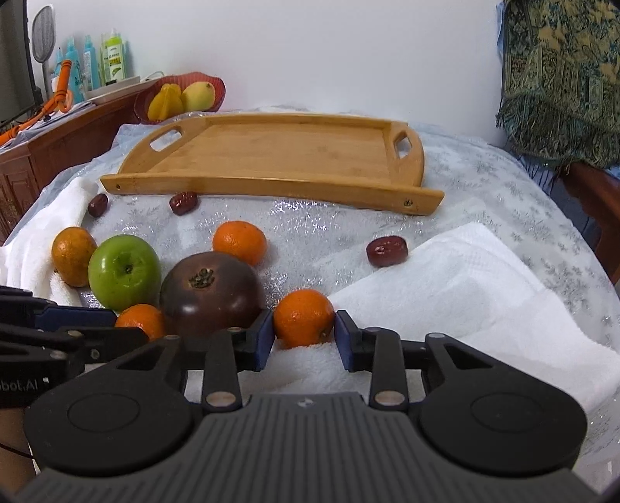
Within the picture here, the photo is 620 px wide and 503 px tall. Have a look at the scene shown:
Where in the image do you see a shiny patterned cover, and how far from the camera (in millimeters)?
(484,182), 326 millimeters

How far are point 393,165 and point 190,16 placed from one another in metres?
0.786

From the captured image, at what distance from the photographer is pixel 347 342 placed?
105 mm

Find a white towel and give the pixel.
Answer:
(465, 286)

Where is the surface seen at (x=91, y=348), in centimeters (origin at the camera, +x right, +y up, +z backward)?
(-9.7, -4.5, -9.7)

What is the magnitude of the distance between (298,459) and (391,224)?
221 mm

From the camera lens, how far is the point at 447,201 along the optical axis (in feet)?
0.903

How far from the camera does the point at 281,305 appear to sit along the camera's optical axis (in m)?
0.140

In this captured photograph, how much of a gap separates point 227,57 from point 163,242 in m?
0.693

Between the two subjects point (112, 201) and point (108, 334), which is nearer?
point (108, 334)

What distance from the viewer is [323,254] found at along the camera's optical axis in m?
0.220

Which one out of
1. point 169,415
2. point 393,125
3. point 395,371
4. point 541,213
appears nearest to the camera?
point 169,415

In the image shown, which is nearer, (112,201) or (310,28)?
(112,201)

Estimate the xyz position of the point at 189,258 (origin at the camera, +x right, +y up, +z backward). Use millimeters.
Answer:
(-74, -7, -172)

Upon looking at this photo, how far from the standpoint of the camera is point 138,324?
15.0 centimetres

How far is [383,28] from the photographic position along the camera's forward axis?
0.548 m

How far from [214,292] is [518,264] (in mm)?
237

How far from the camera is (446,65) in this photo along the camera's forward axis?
0.566m

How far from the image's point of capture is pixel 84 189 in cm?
26.6
